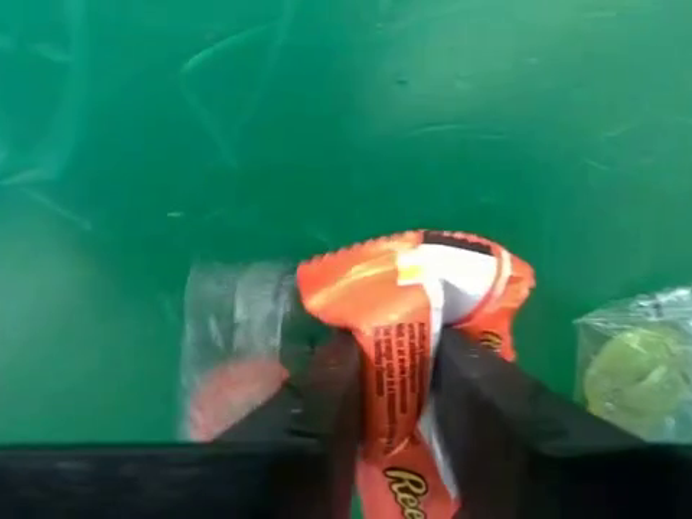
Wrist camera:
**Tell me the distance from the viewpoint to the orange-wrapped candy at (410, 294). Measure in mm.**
about 90 mm

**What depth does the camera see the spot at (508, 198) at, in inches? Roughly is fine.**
about 4 in

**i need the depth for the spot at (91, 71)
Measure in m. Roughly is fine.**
about 0.08 m

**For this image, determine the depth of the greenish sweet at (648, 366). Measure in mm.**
about 113 mm

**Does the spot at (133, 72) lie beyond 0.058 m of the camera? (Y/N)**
Y

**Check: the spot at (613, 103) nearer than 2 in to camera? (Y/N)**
N

